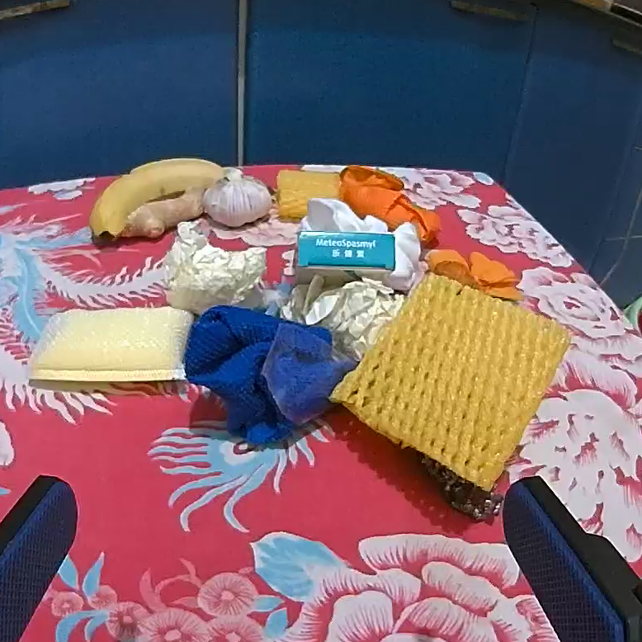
What's the grasp width for the garlic bulb in cm?
Answer: 4.9 cm.
What's the camera depth reading for the teal box in cm?
Answer: 24.9 cm.
Find the real distance, not the image one, between the banana at pixel (157, 180) and the teal box at pixel (327, 251). Measure in cm.
Answer: 23.6 cm.
What's the distance to the garlic bulb from the camera position in cm?
Answer: 38.9 cm.
Tell me the distance between the camera and the yellow sponge at pixel (455, 378). Measure in cm.
Answer: 20.5 cm.
